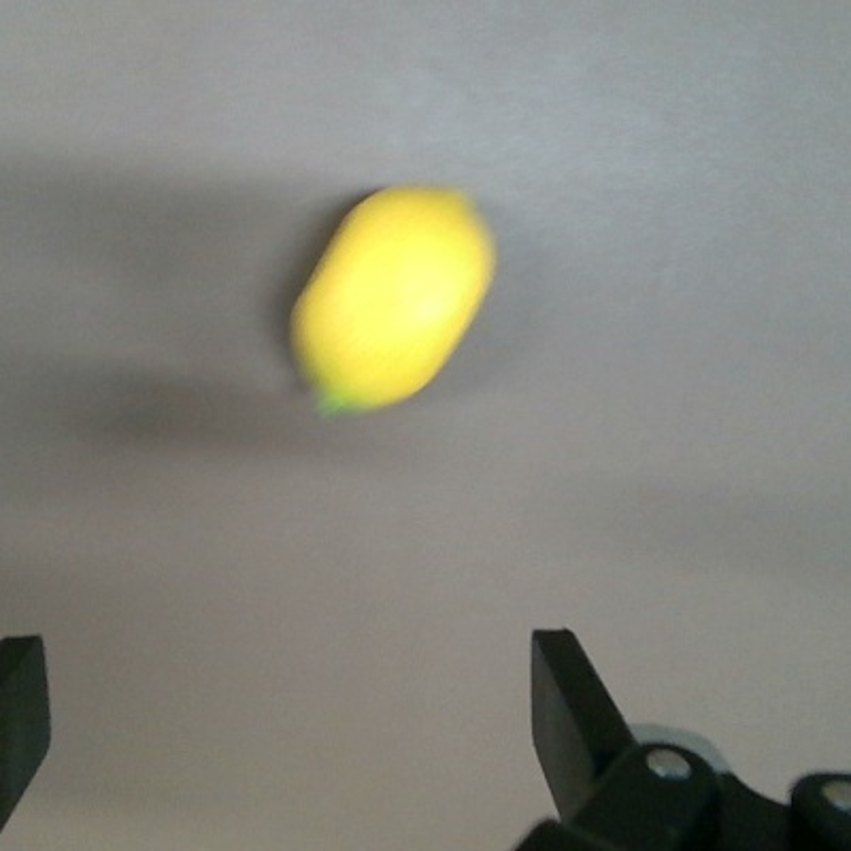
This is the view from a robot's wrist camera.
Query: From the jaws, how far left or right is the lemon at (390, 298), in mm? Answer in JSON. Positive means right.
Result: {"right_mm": 27}
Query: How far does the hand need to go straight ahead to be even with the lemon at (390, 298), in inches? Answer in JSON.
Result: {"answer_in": 4.6}
